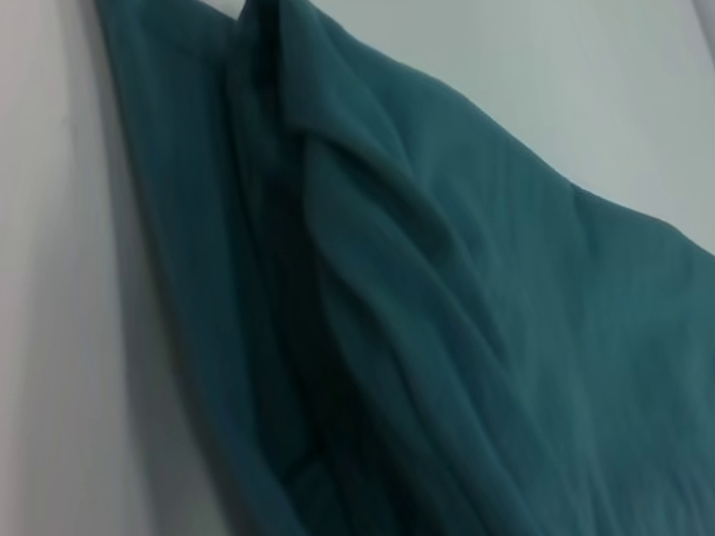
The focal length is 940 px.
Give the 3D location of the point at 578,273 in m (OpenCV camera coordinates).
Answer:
(0.089, 0.002, 0.379)

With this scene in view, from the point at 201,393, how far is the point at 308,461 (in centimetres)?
3.2

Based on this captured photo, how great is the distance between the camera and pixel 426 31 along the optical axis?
1.302 feet

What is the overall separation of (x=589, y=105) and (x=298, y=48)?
1.171 ft

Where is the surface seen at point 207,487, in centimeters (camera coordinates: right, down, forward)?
(-3.2, 4.7, 20.1)

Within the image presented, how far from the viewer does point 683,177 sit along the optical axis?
2.291ft

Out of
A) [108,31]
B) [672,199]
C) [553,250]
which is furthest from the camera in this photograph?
[672,199]

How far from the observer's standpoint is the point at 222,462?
0.679 feet

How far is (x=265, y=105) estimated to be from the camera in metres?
0.25

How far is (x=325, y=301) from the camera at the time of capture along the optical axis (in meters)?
0.22

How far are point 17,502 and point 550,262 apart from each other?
9.52 inches

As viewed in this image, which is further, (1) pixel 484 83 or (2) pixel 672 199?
(2) pixel 672 199

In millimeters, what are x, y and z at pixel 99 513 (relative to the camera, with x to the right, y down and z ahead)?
(-48, 46, 177)

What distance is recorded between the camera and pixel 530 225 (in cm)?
35.5

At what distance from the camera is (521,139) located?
1.454 feet

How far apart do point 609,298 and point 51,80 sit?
0.26 m

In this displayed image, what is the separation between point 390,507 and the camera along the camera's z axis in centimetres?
22.2

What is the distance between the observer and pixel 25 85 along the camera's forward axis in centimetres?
20.2

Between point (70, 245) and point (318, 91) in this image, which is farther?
point (318, 91)

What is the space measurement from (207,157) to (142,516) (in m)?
0.09

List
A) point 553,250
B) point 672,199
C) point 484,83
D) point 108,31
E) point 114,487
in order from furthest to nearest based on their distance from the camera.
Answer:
point 672,199, point 484,83, point 553,250, point 108,31, point 114,487

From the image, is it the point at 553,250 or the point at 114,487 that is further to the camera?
the point at 553,250

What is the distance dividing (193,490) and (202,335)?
35 millimetres
